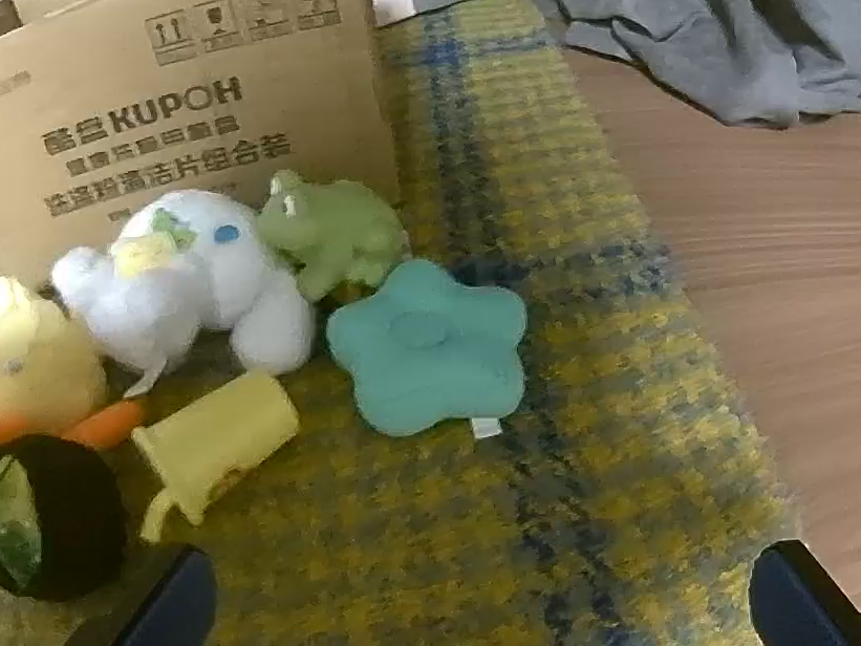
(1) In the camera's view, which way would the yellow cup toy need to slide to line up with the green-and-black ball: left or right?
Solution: left
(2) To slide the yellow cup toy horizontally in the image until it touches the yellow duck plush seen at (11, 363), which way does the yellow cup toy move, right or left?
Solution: left
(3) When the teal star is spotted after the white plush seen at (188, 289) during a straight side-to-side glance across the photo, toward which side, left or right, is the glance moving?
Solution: right
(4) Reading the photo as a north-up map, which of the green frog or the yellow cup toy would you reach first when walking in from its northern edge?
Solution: the green frog
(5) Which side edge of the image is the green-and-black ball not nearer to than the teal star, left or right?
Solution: right
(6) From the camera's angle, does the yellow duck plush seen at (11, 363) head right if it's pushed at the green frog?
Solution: yes
